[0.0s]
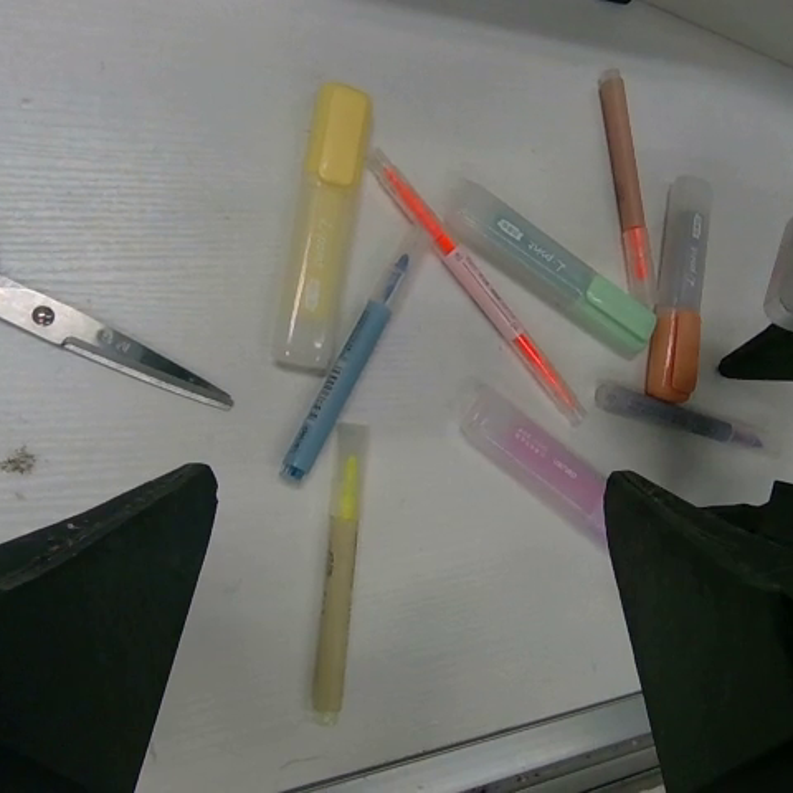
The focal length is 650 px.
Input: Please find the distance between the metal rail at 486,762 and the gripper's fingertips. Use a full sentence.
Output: The distance separating the metal rail at 486,762 from the fingertips is 198 millimetres.
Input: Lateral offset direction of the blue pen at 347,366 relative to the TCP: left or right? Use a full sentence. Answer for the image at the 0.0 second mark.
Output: To grasp the blue pen at 347,366, the jaws have to slide left.
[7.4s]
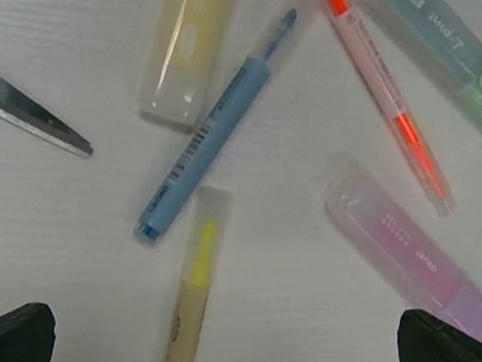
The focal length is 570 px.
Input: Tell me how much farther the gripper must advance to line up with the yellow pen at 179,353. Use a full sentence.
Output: The along-axis distance from the fingertips to the yellow pen at 179,353 works out to 32 millimetres.
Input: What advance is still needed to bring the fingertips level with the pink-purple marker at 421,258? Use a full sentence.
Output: The gripper's remaining advance to be level with the pink-purple marker at 421,258 is 73 millimetres.
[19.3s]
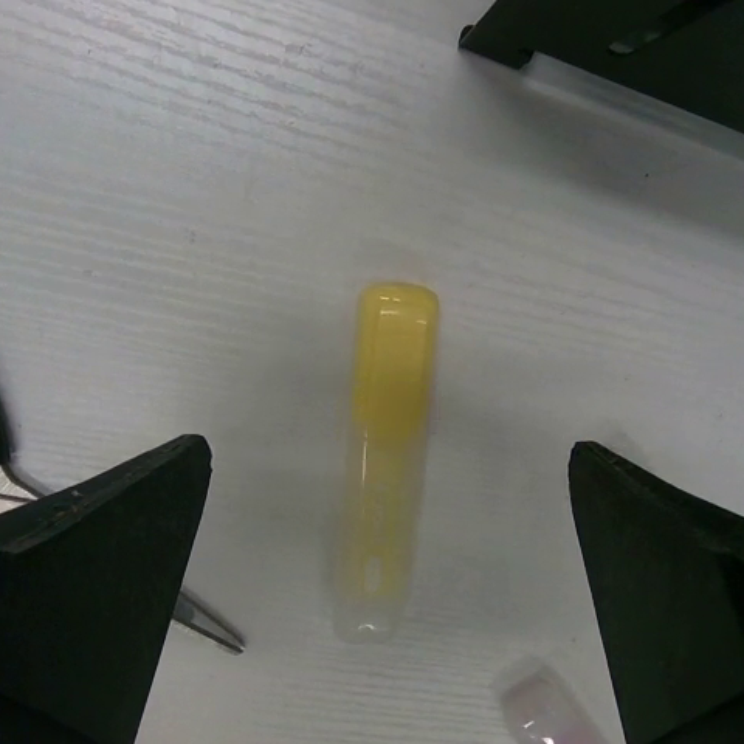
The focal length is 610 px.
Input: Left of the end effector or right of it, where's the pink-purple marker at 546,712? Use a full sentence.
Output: To grasp the pink-purple marker at 546,712, the jaws have to slide right.
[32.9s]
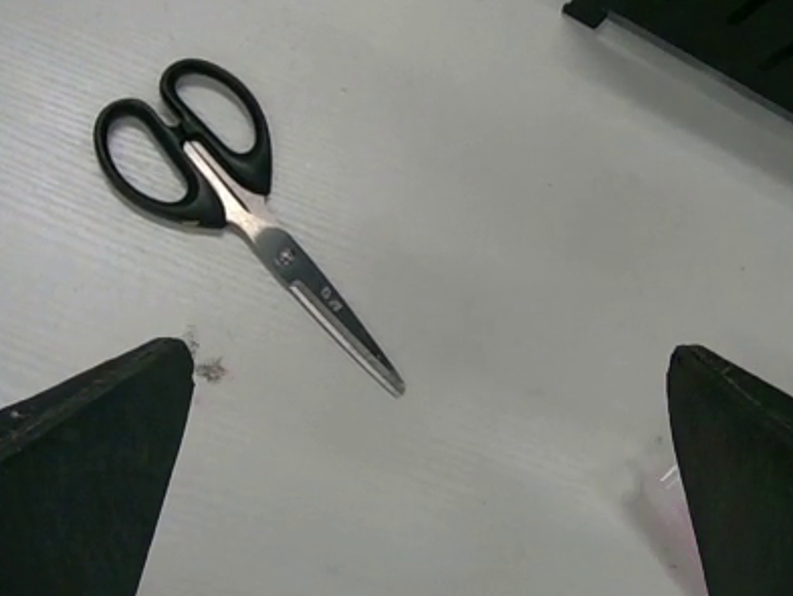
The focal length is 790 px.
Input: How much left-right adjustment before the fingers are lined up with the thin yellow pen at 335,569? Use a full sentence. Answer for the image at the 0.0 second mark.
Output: Centering the tool tip on the thin yellow pen at 335,569 calls for a sideways translation of 32 millimetres left.
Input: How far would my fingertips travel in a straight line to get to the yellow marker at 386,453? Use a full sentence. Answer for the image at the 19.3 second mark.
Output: The yellow marker at 386,453 lies roughly 43 millimetres from the fingertips.
